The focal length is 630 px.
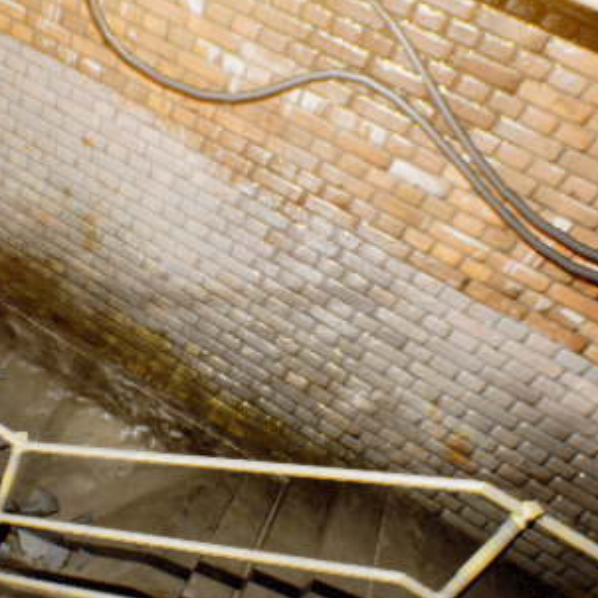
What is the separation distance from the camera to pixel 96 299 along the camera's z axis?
3.99 metres

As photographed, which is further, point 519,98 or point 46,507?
point 46,507

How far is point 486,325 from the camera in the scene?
343 centimetres

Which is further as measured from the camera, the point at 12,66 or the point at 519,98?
the point at 12,66

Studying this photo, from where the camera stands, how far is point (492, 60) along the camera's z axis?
2862 millimetres

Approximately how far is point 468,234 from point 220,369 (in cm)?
166

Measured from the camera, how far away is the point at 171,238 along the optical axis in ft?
12.1

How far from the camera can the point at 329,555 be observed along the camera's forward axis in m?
3.28

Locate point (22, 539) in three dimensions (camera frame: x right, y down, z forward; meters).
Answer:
(-1.53, 1.33, 3.33)

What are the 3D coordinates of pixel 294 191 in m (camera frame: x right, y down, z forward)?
(-0.05, -0.58, 3.39)

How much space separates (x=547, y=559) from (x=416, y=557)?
81 cm

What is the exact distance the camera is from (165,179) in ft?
11.7

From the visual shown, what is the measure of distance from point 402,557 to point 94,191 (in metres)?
2.71

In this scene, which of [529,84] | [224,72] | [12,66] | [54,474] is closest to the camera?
[529,84]

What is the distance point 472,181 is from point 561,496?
183 cm

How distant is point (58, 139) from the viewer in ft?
11.9

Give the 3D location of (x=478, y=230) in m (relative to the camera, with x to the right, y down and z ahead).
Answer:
(0.84, -0.33, 3.24)

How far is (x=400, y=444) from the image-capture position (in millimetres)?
3827

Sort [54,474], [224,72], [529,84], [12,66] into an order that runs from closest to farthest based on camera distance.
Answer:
[529,84] → [224,72] → [12,66] → [54,474]

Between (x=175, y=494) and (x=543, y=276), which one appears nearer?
(x=543, y=276)

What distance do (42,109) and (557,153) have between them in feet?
9.02

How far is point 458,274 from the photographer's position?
3.36 metres

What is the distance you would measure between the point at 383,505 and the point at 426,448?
0.42m
